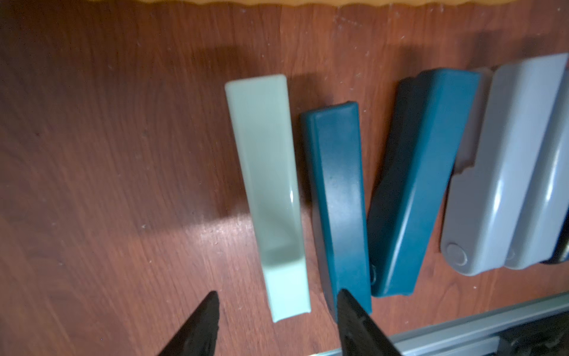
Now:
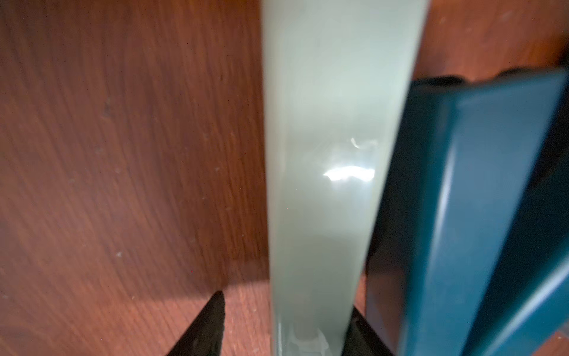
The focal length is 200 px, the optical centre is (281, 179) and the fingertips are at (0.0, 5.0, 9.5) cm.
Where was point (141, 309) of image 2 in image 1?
[156, 271]
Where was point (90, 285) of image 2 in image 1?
[121, 252]
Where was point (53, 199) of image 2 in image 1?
[106, 188]
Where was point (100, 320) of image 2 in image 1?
[125, 283]
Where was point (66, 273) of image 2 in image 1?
[106, 243]
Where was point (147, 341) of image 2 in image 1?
[158, 302]
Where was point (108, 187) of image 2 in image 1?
[141, 179]
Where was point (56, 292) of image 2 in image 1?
[96, 258]
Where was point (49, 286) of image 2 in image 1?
[92, 254]
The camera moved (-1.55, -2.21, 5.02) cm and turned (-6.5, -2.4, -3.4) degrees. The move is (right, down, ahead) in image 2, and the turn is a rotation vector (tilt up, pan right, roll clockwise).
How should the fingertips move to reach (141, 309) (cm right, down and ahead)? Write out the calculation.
Same point in image 1: (156, 271)
Lens distortion: small
Without the rotation = (156, 271) rotated by (6.5, 2.4, 3.4) degrees = (168, 236)
Parallax in y = 236 − 309 = -73 px
Pixels from centre = 236 − 179 = 57 px
Depth = (focal length × move down − pixels from centre × move ahead) / parallax = (200 × (-2.21) − 57 × 5.02) / (-73) = (-442 − 286.14) / (-73) = -728.14 / (-73) = 10.0 cm
Right of the camera ≈ -7.0 cm
Down from the camera ≈ 6.1 cm
From the fingertips = (right, down, depth) − fingertips = (-7.0, 6.1, 10.0) − (0.0, 5.0, 9.5) = (-7.0, 1.1, 0.5) cm
Would closing now pinch that exact spot? no
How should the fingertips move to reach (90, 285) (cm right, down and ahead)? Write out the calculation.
Same point in image 1: (121, 252)
Lens distortion: small
Without the rotation = (121, 252) rotated by (6.5, 2.4, 3.4) degrees = (136, 217)
Parallax in y = 217 − 285 = -68 px
Pixels from centre = 217 − 179 = 38 px
Depth = (focal length × move down − pixels from centre × move ahead) / parallax = (200 × (-2.21) − 38 × 5.02) / (-68) = (-442 − 190.76) / (-68) = -632.76 / (-68) = 9.3 cm
Right of the camera ≈ -9.0 cm
Down from the camera ≈ 4.6 cm
From the fingertips = (right, down, depth) − fingertips = (-9.0, 4.6, 9.3) − (0.0, 5.0, 9.5) = (-9.0, -0.4, -0.2) cm
Would closing now pinch that exact spot? no
